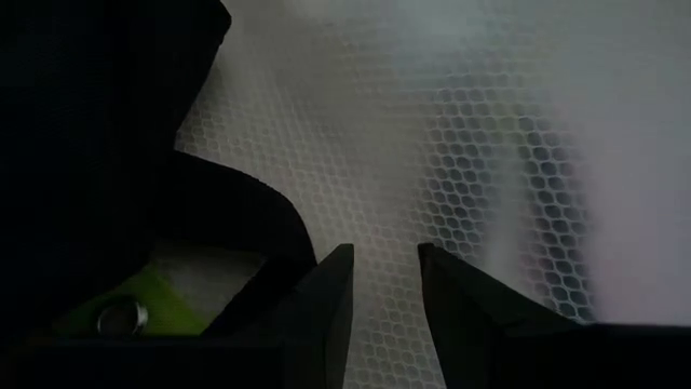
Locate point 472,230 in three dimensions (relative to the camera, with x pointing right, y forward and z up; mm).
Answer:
(48, 135, -13)

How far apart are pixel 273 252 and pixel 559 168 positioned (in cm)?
12.4

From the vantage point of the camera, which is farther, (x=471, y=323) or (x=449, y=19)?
(x=449, y=19)

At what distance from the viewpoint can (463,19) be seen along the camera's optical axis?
16.1 centimetres

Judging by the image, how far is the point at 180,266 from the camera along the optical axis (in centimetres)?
12.3

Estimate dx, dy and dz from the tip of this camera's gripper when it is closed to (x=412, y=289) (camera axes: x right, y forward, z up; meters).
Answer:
(0.013, 0.016, -0.014)

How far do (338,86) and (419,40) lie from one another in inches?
1.71

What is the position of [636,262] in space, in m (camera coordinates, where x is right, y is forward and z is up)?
(0.119, 0.142, -0.026)

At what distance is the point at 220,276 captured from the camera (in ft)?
0.402

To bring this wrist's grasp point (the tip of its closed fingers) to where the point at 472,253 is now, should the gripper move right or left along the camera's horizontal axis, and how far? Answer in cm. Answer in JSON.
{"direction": "right", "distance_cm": 3.7}

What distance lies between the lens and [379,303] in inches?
4.85

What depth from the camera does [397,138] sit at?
0.144 meters

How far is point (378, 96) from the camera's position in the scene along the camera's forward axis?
5.90 inches

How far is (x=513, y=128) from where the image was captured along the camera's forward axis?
0.494 ft

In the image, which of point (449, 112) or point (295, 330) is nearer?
point (295, 330)

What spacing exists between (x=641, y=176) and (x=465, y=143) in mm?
80

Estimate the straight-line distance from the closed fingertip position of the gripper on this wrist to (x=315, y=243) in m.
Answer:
0.029

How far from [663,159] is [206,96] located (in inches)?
7.74

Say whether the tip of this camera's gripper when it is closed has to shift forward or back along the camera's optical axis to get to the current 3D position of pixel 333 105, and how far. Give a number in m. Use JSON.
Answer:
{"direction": "forward", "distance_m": 0.037}

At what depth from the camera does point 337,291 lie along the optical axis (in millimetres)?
73

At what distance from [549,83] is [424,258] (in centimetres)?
11.6

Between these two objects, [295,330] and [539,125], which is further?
[539,125]

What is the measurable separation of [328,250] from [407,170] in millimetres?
45

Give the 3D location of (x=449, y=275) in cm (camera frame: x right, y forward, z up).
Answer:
(2.3, 7.8, -1.7)

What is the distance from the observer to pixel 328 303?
68 mm
